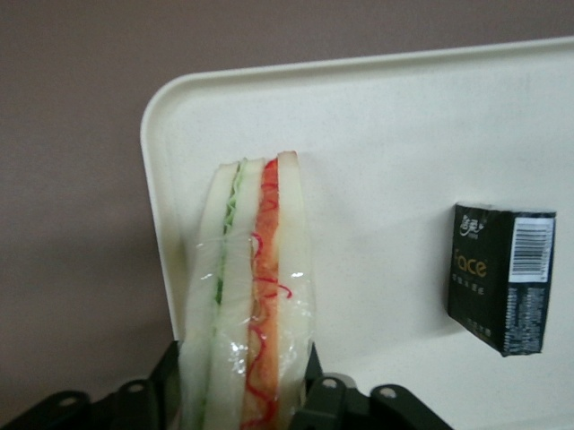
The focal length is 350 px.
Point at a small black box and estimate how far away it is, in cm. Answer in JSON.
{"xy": [501, 279], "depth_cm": 17.7}
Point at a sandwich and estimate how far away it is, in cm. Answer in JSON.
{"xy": [247, 296], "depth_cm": 13.1}
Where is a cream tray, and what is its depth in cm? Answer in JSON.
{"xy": [386, 134], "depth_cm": 21.4}
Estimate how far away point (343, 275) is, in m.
0.221
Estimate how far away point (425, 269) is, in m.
0.225
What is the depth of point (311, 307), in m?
0.133
